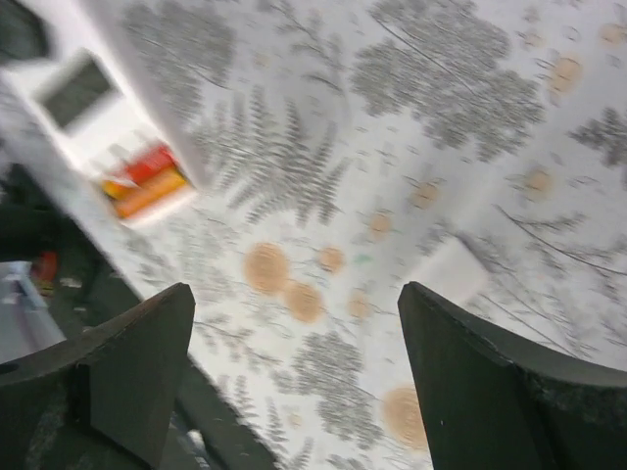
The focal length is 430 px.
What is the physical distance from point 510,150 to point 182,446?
0.352m

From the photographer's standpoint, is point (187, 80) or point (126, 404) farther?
point (187, 80)

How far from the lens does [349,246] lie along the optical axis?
0.292 metres

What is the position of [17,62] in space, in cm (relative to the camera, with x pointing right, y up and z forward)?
(-11.2, 6.6, 15.6)

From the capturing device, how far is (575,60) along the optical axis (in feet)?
0.746

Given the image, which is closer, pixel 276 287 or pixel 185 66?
pixel 276 287

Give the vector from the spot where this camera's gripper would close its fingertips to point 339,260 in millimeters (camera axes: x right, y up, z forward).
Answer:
(24, 2, 147)

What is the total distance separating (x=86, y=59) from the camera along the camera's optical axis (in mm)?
156

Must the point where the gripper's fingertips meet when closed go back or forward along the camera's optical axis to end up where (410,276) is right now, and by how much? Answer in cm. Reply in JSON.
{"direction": "forward", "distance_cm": 12.3}

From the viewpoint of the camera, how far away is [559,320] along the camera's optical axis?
0.767 ft

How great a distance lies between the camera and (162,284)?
380 millimetres

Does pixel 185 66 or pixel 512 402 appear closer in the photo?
pixel 512 402

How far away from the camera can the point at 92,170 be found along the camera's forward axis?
0.178m

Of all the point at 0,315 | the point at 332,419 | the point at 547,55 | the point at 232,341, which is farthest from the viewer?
the point at 0,315

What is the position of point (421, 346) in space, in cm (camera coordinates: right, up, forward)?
(3.1, -3.2, 12.4)

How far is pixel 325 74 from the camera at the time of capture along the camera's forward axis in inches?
11.68

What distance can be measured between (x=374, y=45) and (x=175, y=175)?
0.574ft

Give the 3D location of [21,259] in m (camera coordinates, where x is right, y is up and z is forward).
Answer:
(-0.311, -0.027, 0.435)

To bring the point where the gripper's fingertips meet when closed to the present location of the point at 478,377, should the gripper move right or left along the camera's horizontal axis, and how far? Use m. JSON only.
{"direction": "right", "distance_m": 0.040}

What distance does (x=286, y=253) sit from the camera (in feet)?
1.037

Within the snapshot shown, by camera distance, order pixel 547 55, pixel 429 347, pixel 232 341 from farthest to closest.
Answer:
pixel 232 341
pixel 547 55
pixel 429 347

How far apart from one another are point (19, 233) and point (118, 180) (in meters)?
0.322

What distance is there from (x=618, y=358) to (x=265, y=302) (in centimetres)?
22.1

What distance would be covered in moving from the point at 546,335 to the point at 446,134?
0.128 meters

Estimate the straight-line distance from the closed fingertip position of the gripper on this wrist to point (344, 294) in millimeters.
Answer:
150

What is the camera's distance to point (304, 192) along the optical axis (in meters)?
0.307

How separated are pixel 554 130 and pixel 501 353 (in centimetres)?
19.3
